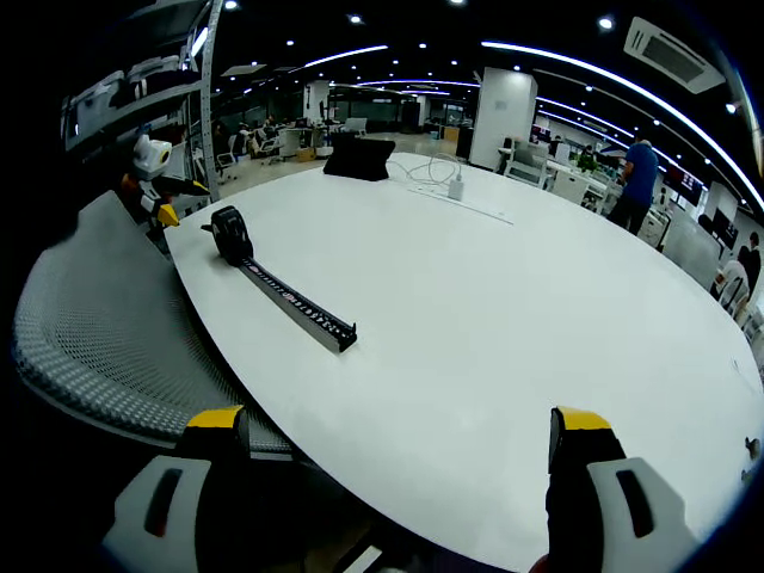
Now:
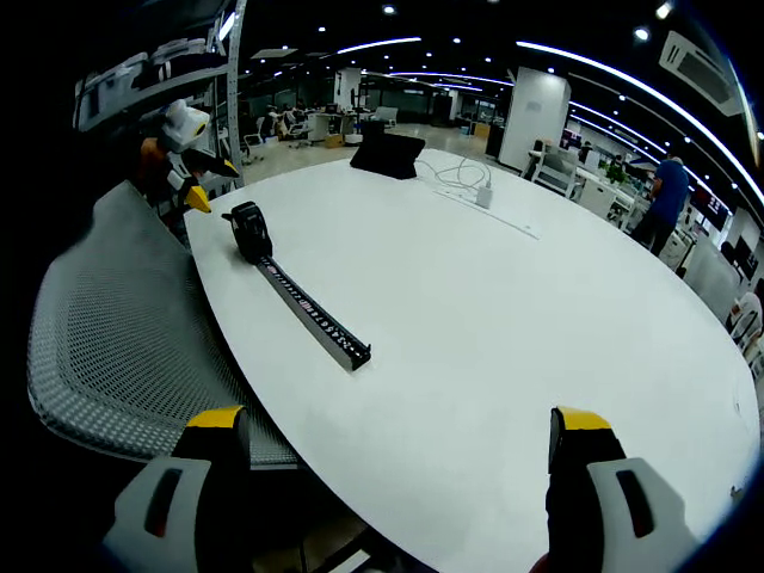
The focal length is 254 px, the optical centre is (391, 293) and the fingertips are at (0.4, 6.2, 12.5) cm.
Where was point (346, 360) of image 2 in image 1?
[333, 343]
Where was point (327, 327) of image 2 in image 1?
[312, 314]
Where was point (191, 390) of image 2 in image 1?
[185, 385]
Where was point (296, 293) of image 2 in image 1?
[279, 287]
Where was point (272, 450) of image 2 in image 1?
[266, 438]
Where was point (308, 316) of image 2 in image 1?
[293, 307]
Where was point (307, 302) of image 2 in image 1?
[290, 294]
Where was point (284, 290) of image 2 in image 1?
[267, 286]
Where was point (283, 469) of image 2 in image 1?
[280, 460]
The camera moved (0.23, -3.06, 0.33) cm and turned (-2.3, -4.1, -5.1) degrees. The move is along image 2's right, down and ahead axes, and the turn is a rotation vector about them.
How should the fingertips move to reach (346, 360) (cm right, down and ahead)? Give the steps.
Match in image 1: (333, 343)
Lens distortion: small
With the camera's turn undone = (333, 343) rotated by (2.3, 4.1, 5.1) degrees = (348, 327)
Parallax in y = 327 - 360 = -33 px
Pixels from centre = 327 - 293 = 34 px
Depth = (focal length * move down - pixels from centre * move ahead) / parallax = (254 * (-3.06) - 34 * 0.33) / (-33) = (-777.24 - 11.22) / (-33) = -788.46 / (-33) = 23.9 cm
Right of the camera: about -4.4 cm
Down from the camera: about 6.6 cm
From the fingertips = (right, down, depth) - fingertips = (-4.4, 6.6, 23.9) - (0.4, 6.2, 12.5) = (-4.8, 0.4, 11.4) cm
Is that point where the fingertips would close? no
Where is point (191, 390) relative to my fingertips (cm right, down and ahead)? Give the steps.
Match in image 1: (185, 385)
Lens distortion: too large to triangulate
Depth by eye: about 16.4 cm
Right of the camera: about -18.1 cm
Down from the camera: about 8.9 cm
From the fingertips = (right, down, depth) - fingertips = (-18.1, 8.9, 16.4) - (0.4, 6.2, 12.5) = (-18.5, 2.7, 3.9) cm
Is that point where the fingertips would close? no
